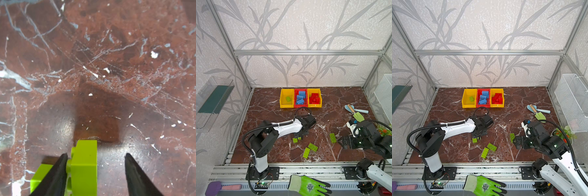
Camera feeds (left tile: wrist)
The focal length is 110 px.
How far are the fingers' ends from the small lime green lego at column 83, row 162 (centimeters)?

1.9cm

